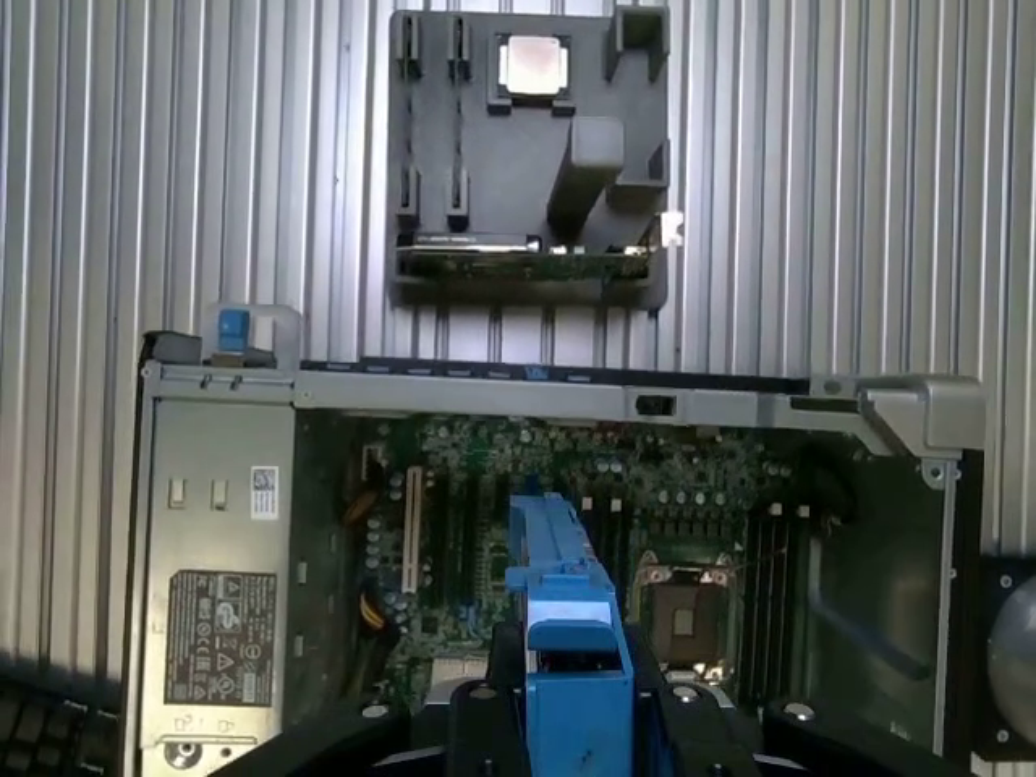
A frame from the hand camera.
[request] need width of the small square silver CPU chip at (534, 60)
A rough figure will do. Tell me briefly.
[reply] Just about 49 millimeters.
[request] depth from camera for the small square silver CPU chip at (534, 60)
A rough figure will do. Answer in a sentence.
[reply] That's 452 millimeters.
